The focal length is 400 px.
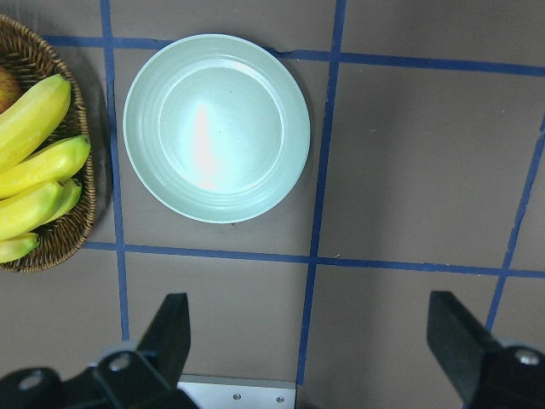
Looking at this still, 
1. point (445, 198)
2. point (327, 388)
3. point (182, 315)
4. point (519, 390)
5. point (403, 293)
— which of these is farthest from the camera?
point (327, 388)

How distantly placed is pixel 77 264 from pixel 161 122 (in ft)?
0.710

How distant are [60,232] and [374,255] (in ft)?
1.216

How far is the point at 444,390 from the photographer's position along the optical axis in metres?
0.553

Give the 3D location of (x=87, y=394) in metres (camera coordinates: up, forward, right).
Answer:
(-0.046, 0.096, -0.046)

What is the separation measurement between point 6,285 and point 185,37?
388mm

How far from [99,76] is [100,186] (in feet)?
0.404

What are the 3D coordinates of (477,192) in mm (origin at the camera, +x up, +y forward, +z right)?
(13, 459, 228)

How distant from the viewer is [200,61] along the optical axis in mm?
408

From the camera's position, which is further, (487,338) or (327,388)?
(327,388)

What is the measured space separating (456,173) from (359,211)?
11.6 cm

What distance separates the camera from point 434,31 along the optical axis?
40.5 centimetres

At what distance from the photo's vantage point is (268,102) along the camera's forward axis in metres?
0.424

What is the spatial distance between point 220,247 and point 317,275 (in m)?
0.125

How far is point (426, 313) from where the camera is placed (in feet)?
1.684

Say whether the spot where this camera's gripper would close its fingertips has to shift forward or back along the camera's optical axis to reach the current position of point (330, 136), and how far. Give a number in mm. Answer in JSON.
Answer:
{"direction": "forward", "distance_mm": 282}

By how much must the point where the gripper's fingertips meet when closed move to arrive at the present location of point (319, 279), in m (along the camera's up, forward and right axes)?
(-0.056, 0.339, 0.039)

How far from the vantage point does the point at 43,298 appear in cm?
51.4

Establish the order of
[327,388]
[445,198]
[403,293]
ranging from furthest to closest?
1. [327,388]
2. [403,293]
3. [445,198]

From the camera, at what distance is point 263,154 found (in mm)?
442

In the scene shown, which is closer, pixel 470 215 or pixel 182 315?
pixel 182 315

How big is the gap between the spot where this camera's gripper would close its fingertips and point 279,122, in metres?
0.298

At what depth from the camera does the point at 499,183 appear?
1.495 feet

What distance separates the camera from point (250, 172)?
0.448 m

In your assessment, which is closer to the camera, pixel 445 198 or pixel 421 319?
pixel 445 198

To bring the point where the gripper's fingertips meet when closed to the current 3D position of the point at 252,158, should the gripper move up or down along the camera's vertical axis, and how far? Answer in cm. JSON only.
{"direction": "up", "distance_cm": 8.8}

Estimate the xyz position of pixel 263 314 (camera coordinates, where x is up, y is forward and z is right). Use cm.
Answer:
(-14.4, 51.7, -2.0)
